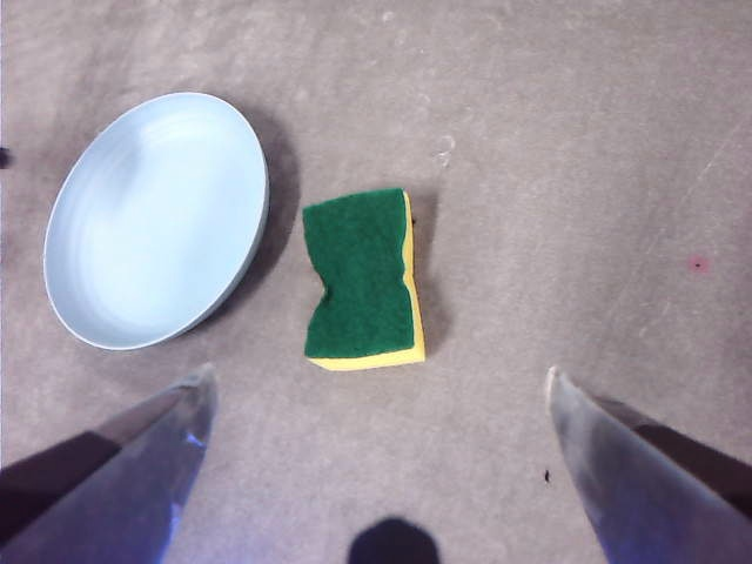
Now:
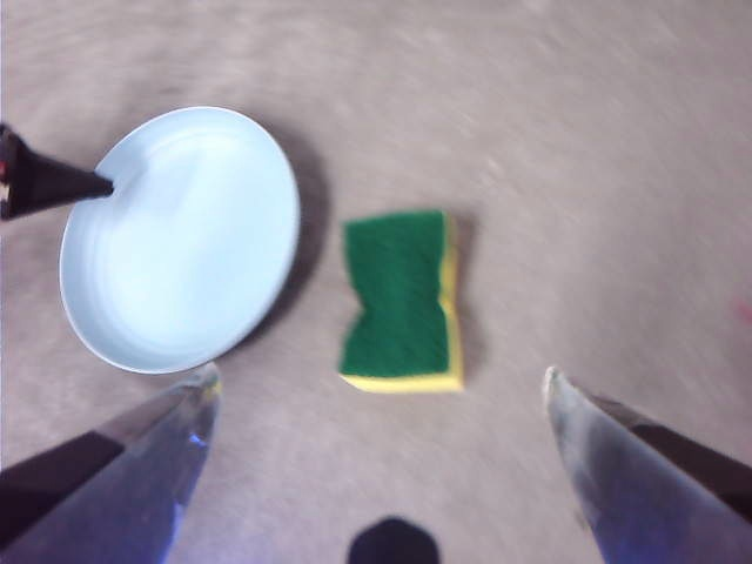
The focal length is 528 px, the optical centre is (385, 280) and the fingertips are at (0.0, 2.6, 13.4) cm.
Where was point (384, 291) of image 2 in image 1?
[347, 272]
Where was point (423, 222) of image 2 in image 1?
[383, 201]
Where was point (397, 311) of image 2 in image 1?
[360, 291]
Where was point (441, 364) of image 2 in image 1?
[405, 339]
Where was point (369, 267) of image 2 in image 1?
[331, 249]
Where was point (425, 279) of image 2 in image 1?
[387, 257]
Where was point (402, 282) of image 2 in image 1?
[364, 262]
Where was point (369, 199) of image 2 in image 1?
[328, 182]
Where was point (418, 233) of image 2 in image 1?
[379, 212]
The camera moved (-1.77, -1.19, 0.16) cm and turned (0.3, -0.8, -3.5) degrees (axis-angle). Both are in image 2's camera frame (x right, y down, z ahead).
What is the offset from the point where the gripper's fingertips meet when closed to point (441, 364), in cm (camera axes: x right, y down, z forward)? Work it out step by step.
Match in image 1: (405, 339)
Lens distortion: small
Corrected for the turn = (405, 339) rotated by (-0.3, 0.8, 3.5) degrees = (409, 343)
Parallax in x = 409 - 441 = -32 px
Pixels from centre = 409 - 385 = 24 px
Depth = (focal length · move right - pixels from centre · move ahead) / parallax = (528 · (-1.77) - 24 · 0.16) / (-32) = (-934.56 - 3.84) / (-32) = -938.4 / (-32) = 29.3 cm
Right of the camera = (x - centre x) · depth / focal length = (441 - 385) · 29.3 / 528 = 3.1 cm
Down from the camera = (y - centre y) · depth / focal length = (364 - 280) · 29.3 / 528 = 4.7 cm
Offset = (right, down, depth) - fingertips = (3.1, 4.7, 29.3) - (0.0, 2.6, 13.4) = (3.1, 2.1, 15.9) cm
Between the fingers? no
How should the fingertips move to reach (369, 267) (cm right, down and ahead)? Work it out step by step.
Match in image 1: (331, 249)
Lens distortion: small
Corrected for the turn = (331, 249) rotated by (-0.3, 0.8, 3.5) degrees = (340, 249)
Parallax in x = 340 - 369 = -29 px
Pixels from centre = 340 - 385 = -45 px
Depth = (focal length · move right - pixels from centre · move ahead) / parallax = (528 · (-1.77) - (-45) · 0.16) / (-29) = (-934.56 - (-7.2)) / (-29) = -927.36 / (-29) = 32.0 cm
Right of the camera = (x - centre x) · depth / focal length = (369 - 385) · 32.0 / 528 = -1.0 cm
Down from the camera = (y - centre y) · depth / focal length = (267 - 280) · 32.0 / 528 = -0.8 cm
Offset = (right, down, depth) - fingertips = (-1.0, -0.8, 32.0) - (0.0, 2.6, 13.4) = (-1.0, -3.4, 18.6) cm
Between the fingers? no
